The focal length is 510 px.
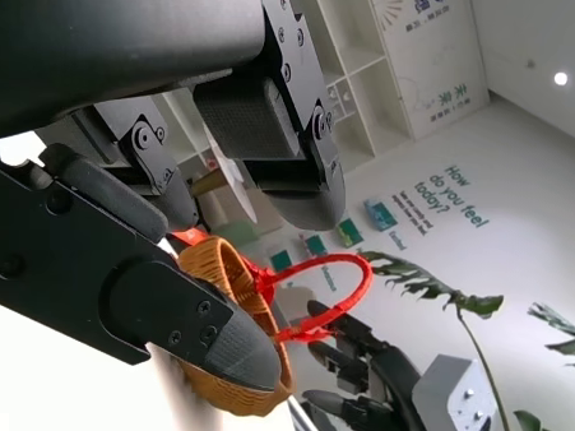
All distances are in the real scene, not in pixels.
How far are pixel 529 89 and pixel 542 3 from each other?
722 millimetres

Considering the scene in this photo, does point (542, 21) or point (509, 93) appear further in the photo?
point (509, 93)

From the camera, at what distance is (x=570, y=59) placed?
303.9 cm

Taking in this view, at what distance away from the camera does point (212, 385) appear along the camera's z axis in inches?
19.39

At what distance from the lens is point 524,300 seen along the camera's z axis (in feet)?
9.388

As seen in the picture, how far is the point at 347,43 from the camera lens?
3937mm

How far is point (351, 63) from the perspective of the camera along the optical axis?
3889 millimetres

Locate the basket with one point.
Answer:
(214,263)

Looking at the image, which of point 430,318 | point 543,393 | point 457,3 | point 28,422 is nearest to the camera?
point 28,422

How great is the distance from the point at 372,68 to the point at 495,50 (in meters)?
0.888

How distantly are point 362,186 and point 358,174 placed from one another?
160 millimetres

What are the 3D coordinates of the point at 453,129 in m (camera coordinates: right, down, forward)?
(1.302, -0.682, 4.020)

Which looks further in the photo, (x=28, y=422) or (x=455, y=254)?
(x=455, y=254)

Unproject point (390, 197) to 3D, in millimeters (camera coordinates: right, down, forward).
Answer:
(764, -141, 3812)

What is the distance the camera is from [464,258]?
3.199 m

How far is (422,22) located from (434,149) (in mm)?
960

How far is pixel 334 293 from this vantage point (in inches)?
133.20

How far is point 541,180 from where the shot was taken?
334.9 cm
